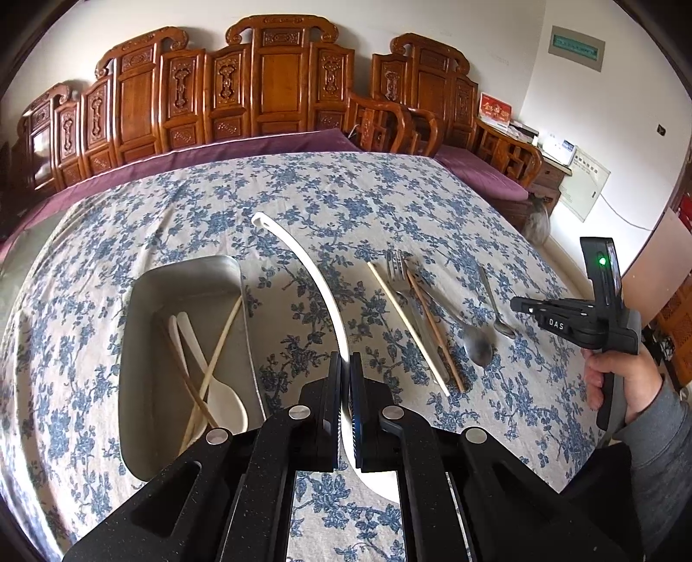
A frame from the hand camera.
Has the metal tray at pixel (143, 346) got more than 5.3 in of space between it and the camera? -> yes
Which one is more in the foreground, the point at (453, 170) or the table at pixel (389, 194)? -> table at pixel (389, 194)
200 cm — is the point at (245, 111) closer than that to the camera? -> yes
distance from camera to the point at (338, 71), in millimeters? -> 932
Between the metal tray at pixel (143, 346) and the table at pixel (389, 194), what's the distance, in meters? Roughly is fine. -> 0.47
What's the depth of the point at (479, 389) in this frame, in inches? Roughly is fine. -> 10
